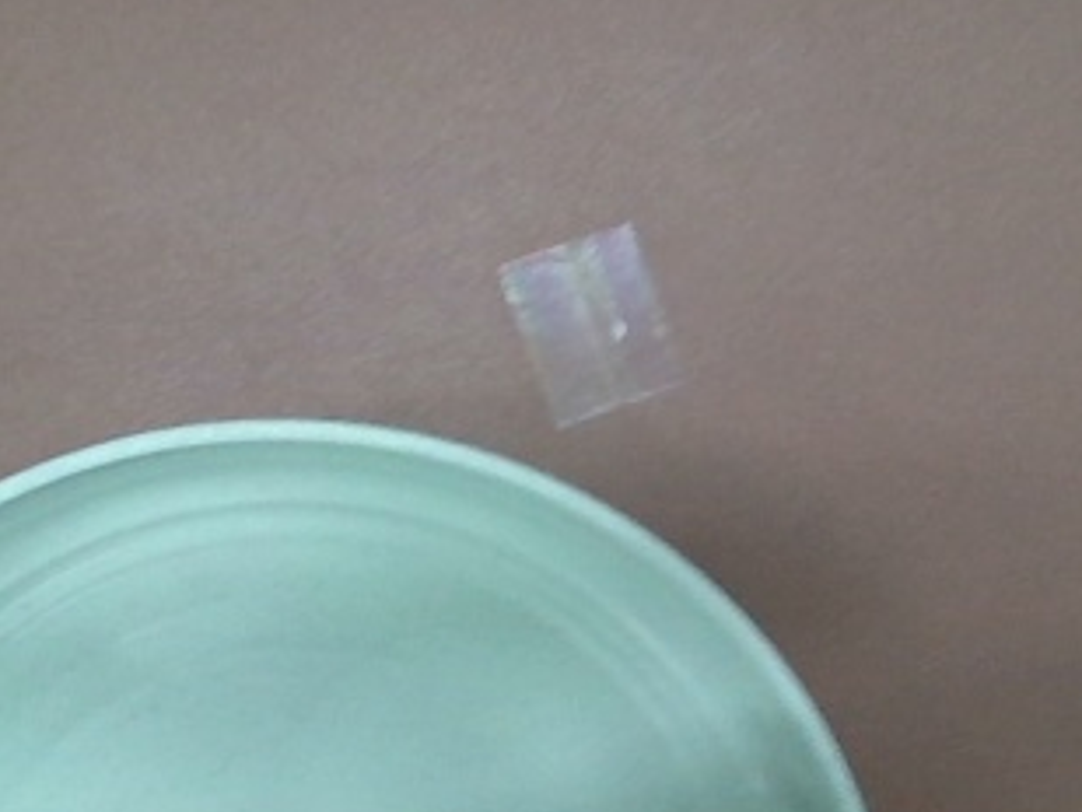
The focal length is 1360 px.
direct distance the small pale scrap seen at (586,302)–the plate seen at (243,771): 10 centimeters.
